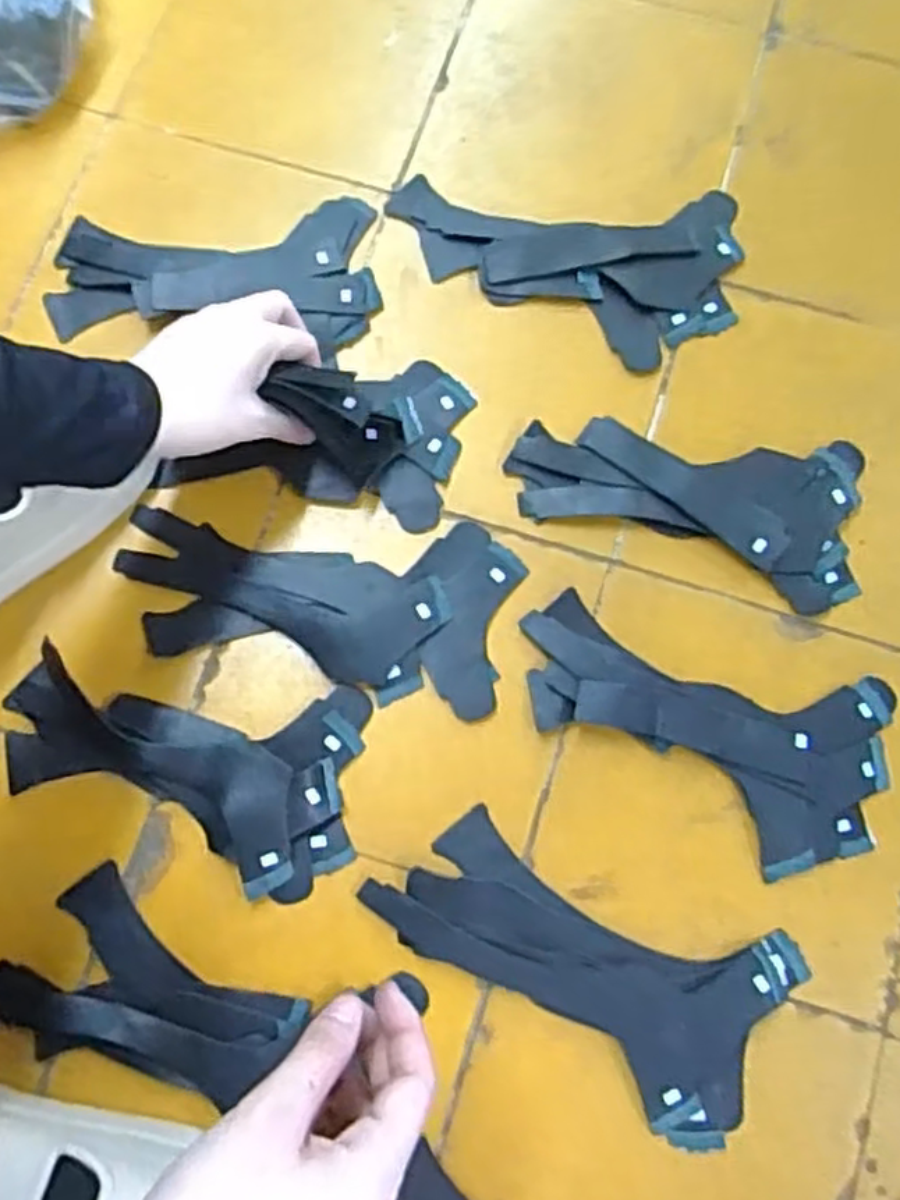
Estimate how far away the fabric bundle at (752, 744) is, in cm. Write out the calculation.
Opposite edges: (528, 683), (887, 789)
Actual size ≈ 20.4 cm
Apparent size = sqrt((887 - 528)^2 + (789 - 683)^2) = 374 px
Focal length ≈ 940 px
Depth = focal length * actual size / apparent size = 940 * 20.4 / 374 = 51.3 cm
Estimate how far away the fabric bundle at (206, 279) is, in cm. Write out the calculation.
Opposite edges: (44, 302), (373, 277)
Actual size ≈ 20.8 cm
Apparent size = sqrt((373 - 44)^2 + (302 - 277)^2) = 330 px
Depth = focal length * actual size / apparent size = 940 * 20.8 / 330 = 59.2 cm
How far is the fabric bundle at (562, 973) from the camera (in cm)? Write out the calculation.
Opposite edges: (365, 882), (720, 1147)
Actual size ≈ 23.1 cm
Apparent size = sqrt((720 - 365)^2 + (1147 - 882)^2) = 443 px
Depth = focal length * actual size / apparent size = 940 * 23.1 / 443 = 49.0 cm
